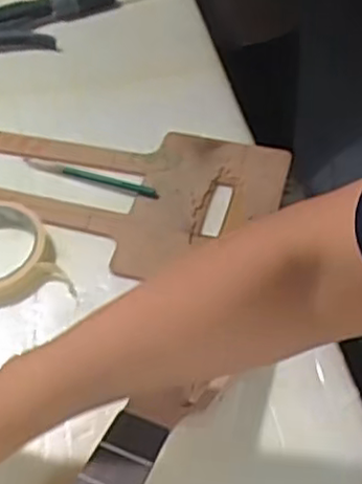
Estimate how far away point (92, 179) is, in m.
0.636
